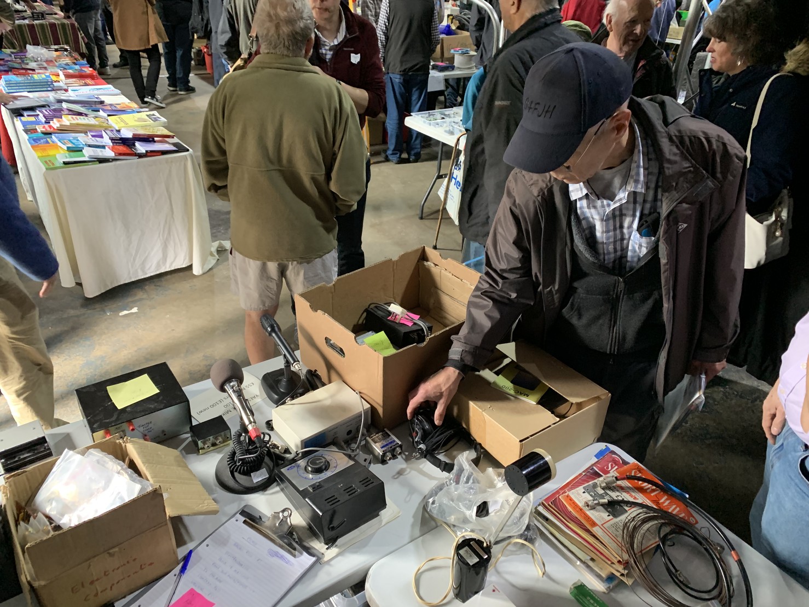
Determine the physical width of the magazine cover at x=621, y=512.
0.22 m
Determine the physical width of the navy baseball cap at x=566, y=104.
0.15 m
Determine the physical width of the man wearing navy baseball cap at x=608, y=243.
0.53 m
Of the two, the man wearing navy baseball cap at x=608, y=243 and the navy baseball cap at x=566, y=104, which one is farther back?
The man wearing navy baseball cap
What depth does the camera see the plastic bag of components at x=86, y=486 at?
1.39 m
